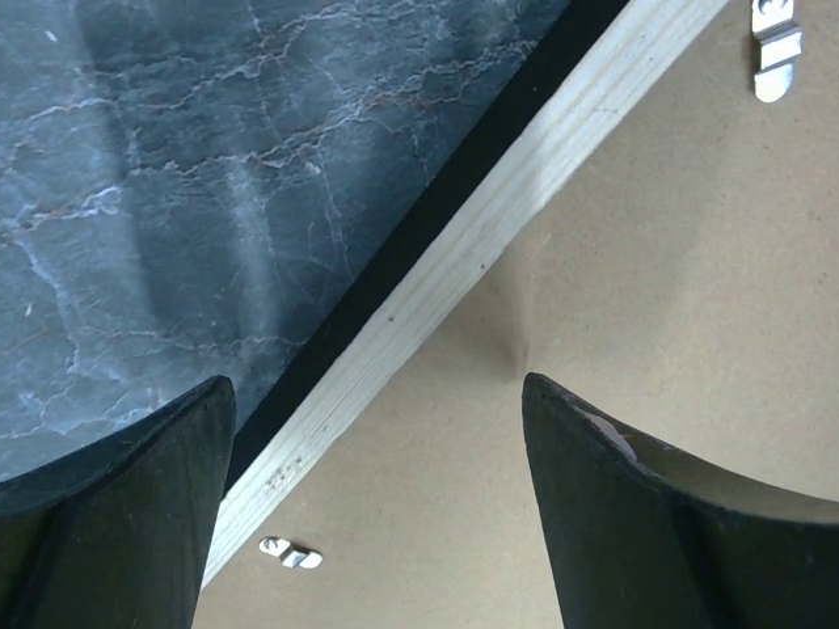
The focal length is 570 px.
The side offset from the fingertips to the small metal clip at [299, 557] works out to three centimetres to the left.
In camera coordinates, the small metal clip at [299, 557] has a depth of nineteen centimetres.
